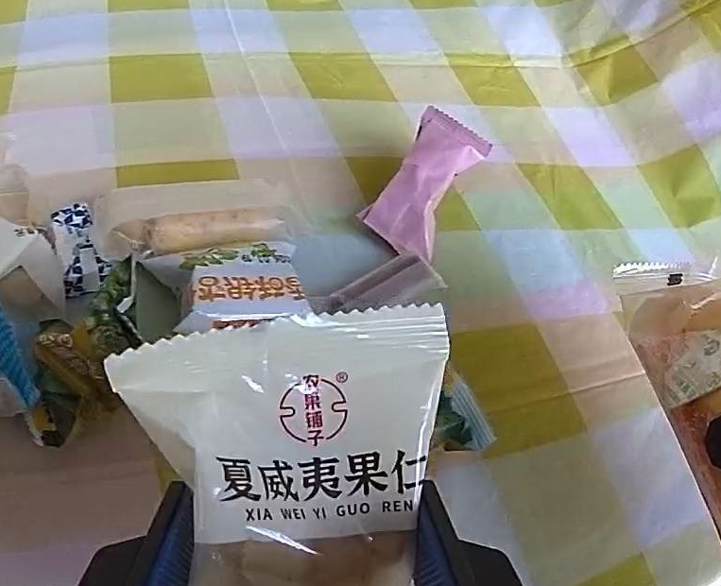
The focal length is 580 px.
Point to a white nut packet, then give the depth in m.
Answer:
[290, 464], 0.104 m

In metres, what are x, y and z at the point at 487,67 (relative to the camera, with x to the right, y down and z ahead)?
(0.093, -0.164, 0.394)

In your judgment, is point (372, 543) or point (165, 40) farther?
point (165, 40)

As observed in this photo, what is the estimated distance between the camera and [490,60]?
399 millimetres

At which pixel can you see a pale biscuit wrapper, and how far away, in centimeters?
[197,223], 20.3 centimeters

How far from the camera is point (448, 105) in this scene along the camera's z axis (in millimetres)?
360

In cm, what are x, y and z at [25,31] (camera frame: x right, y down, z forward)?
(-20.7, -17.5, 30.1)

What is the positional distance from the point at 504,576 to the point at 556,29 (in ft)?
1.500

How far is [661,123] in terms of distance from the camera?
38.3 centimetres

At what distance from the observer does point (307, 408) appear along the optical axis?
0.106 metres

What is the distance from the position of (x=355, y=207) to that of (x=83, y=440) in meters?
0.160

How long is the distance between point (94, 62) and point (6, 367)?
22.4 cm

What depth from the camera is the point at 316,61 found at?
35.1 cm

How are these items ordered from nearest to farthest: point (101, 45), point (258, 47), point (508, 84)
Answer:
point (101, 45) → point (258, 47) → point (508, 84)

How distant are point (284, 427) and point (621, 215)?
306 mm

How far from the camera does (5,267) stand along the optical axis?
5.71 inches

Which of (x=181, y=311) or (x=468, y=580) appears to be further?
(x=181, y=311)

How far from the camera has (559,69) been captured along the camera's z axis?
1.355 ft

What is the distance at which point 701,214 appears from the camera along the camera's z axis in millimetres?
361

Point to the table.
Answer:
[205, 8]
